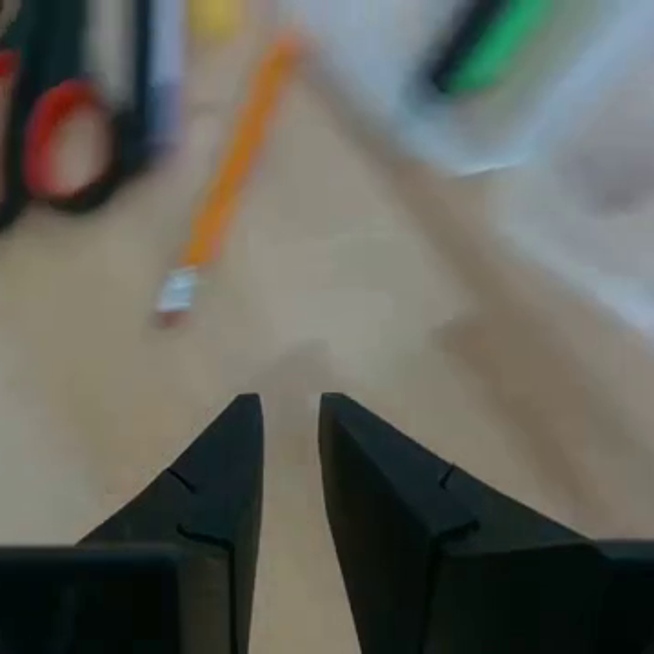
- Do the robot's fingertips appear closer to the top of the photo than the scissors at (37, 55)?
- No.
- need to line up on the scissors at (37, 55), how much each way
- Needs 8.6 cm left and 7.4 cm up to point at the scissors at (37, 55).
